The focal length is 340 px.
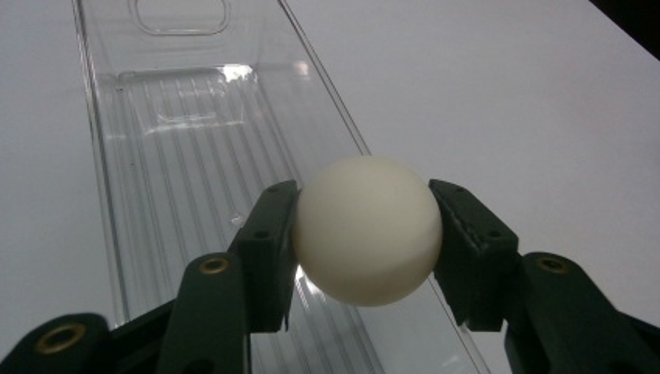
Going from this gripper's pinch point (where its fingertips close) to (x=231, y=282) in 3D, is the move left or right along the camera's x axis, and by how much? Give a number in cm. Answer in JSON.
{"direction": "left", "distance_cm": 2.8}

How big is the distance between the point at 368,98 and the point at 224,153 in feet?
0.412

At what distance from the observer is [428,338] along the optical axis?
186mm

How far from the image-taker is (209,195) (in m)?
0.196

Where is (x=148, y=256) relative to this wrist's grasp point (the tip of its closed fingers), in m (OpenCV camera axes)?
(-0.102, 0.028, 0.057)

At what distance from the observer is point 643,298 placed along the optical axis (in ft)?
0.790

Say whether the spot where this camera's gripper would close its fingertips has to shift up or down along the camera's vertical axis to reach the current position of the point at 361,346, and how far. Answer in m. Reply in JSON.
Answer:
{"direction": "down", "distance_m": 0.075}

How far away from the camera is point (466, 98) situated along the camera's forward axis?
1.012ft

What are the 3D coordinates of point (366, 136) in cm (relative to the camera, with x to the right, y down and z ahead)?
(2.7, -3.8, 25.3)

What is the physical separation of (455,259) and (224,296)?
0.168 ft

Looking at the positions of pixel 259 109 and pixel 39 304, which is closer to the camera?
pixel 39 304

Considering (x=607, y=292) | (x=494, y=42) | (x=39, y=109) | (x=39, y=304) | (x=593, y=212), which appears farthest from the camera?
(x=494, y=42)

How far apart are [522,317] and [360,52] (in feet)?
0.920

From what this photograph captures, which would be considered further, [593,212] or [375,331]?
[593,212]

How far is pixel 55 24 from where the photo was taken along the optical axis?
23.1 centimetres

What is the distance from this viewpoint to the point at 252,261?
0.237 ft

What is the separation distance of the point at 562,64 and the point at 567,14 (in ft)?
0.443

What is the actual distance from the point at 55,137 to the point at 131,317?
114 millimetres

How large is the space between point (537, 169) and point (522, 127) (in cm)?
4.7

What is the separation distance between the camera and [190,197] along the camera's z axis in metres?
0.192

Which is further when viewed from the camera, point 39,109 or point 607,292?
point 607,292

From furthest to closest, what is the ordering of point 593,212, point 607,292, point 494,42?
point 494,42, point 593,212, point 607,292

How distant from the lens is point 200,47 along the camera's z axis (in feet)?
0.812

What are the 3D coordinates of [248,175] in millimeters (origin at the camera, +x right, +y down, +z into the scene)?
(-51, -7, 209)

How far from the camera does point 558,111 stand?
0.337m

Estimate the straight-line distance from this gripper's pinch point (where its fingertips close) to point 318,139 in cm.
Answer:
13.4

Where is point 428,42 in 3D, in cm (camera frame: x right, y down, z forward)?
(10.0, -14.6, 34.1)
